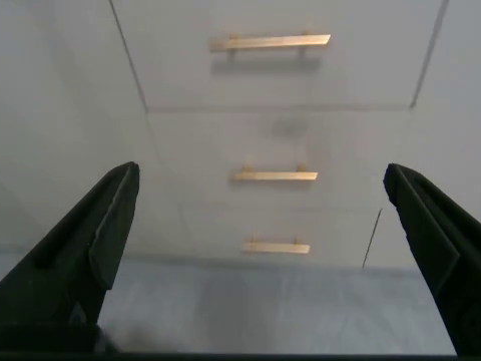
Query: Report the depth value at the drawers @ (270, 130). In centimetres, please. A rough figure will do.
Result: Roughly 49 centimetres from the viewpoint.
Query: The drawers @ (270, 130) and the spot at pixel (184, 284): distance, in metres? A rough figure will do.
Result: approx 0.55 metres
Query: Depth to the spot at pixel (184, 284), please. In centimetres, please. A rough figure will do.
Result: Approximately 87 centimetres.
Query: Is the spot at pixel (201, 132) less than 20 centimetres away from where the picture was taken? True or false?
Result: false
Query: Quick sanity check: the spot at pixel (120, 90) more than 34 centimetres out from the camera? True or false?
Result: true
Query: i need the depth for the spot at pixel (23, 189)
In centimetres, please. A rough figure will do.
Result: It's about 69 centimetres away.
